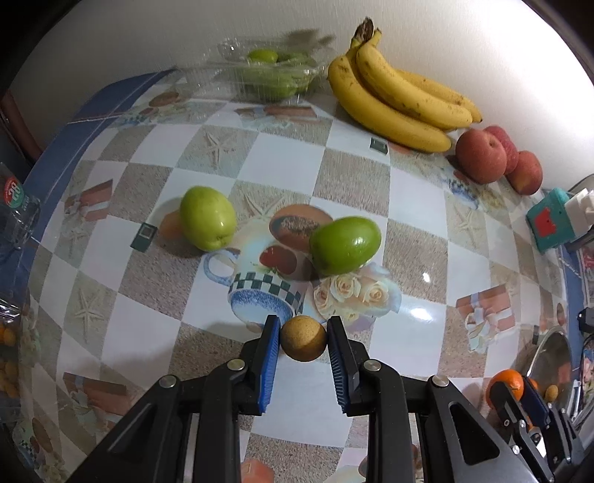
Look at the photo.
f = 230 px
Query: If you set the green mango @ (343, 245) next to the small tan round fruit @ (304, 337) on a table, which would be smaller?
Result: the small tan round fruit
Query: Which vertical direction in the image is the small tan round fruit @ (304, 337) from the green mango? Answer up or down.
Result: down
